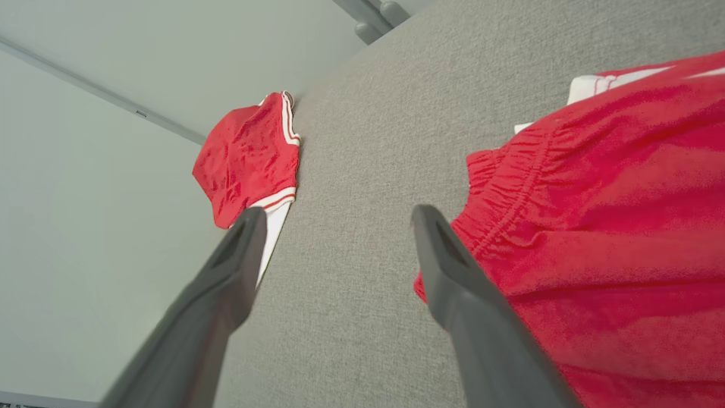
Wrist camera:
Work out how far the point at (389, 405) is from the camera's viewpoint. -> about 23.2 centimeters
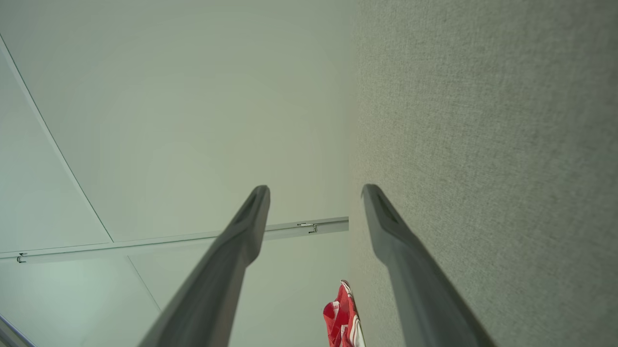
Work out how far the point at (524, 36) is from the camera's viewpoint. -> about 10.0 centimeters
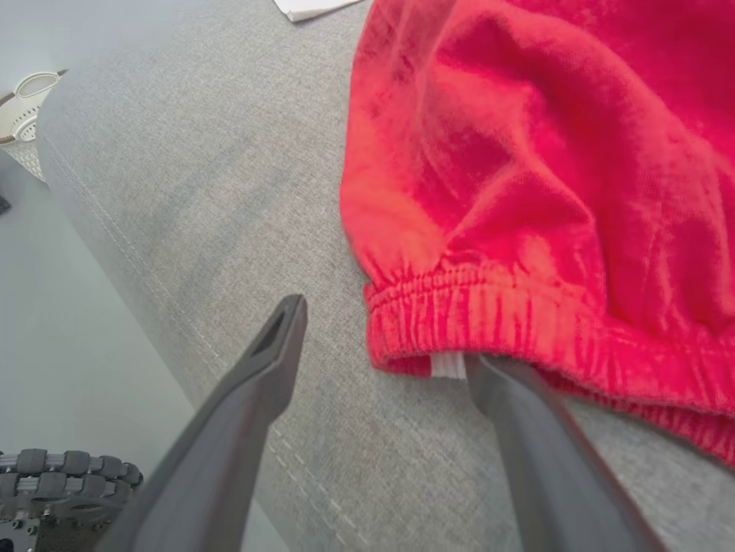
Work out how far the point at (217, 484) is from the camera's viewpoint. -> about 5.9 centimeters
